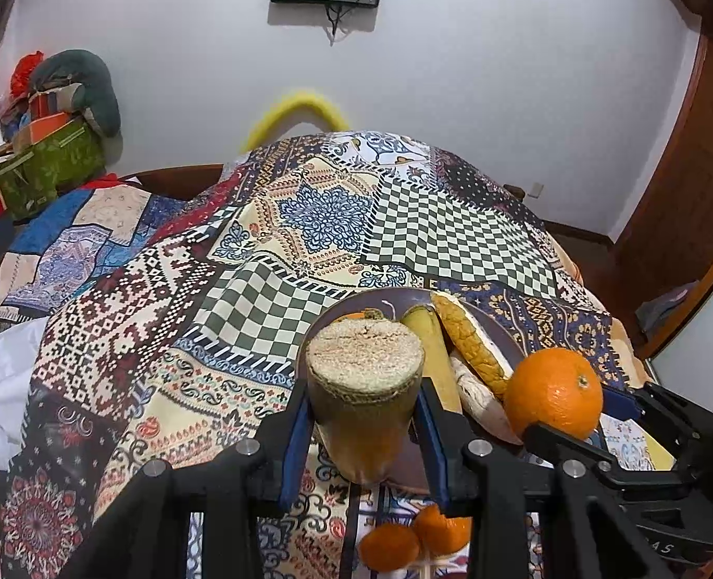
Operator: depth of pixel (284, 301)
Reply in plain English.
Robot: Approximately 11.3 in.
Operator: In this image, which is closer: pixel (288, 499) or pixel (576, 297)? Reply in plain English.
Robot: It looks like pixel (288, 499) is nearer.
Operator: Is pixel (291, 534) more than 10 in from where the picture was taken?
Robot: No.
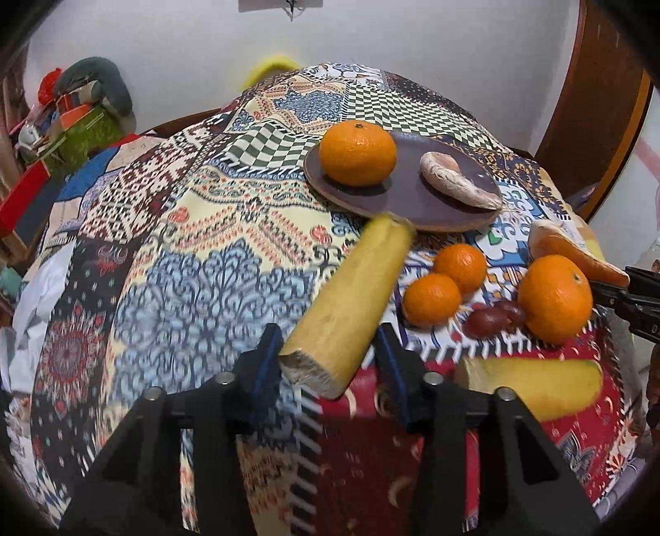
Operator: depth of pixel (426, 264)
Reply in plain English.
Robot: Approximately 6.6 in.
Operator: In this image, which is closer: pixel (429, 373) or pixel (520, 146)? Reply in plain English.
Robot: It looks like pixel (429, 373) is nearer.
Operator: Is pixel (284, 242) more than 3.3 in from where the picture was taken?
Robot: Yes.
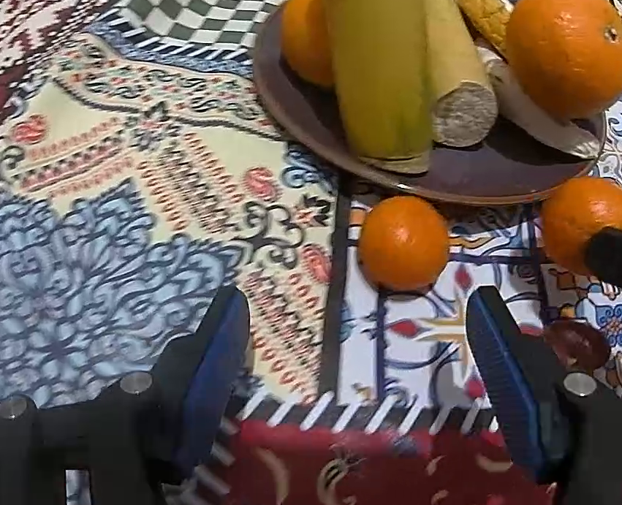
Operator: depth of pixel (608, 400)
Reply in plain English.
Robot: Approximately 2.6 in.
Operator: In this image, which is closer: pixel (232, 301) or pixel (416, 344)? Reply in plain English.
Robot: It looks like pixel (232, 301) is nearer.
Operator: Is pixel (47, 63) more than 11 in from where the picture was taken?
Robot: No.
